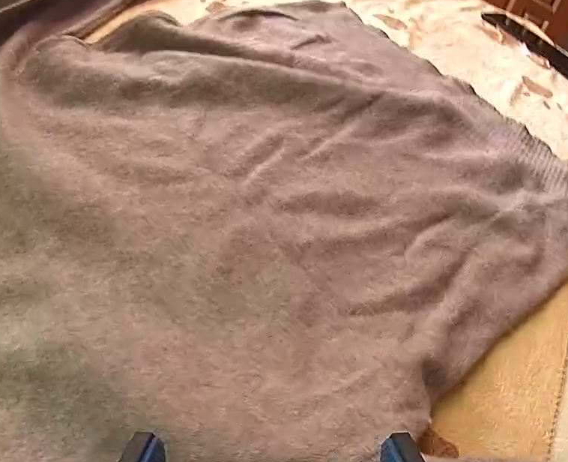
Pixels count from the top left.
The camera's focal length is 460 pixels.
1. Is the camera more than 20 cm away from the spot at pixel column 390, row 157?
yep
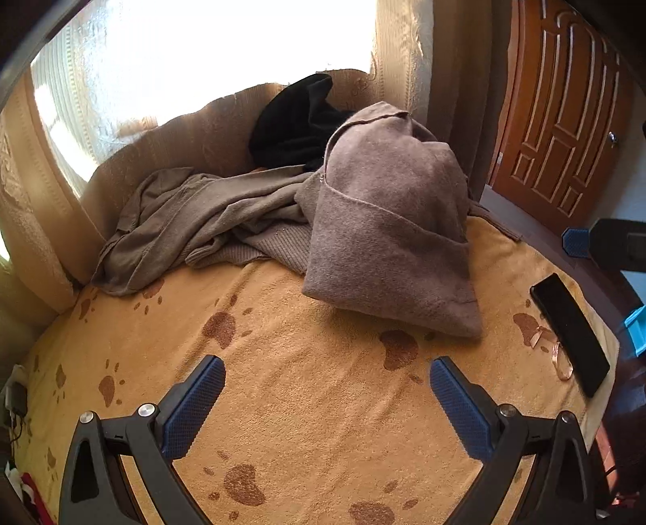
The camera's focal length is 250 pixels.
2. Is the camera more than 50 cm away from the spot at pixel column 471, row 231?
nope
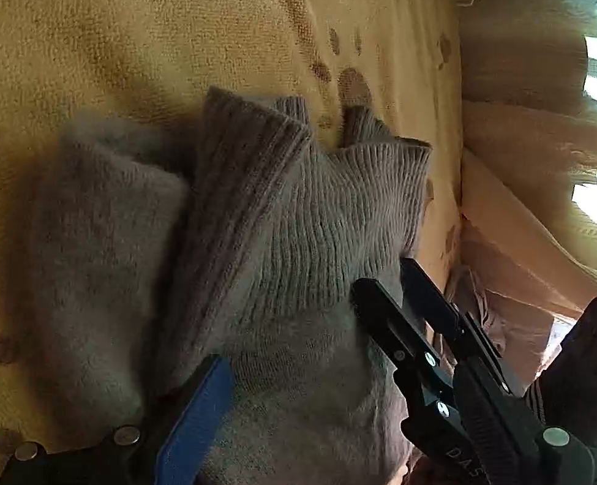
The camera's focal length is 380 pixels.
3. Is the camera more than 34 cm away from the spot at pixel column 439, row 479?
nope
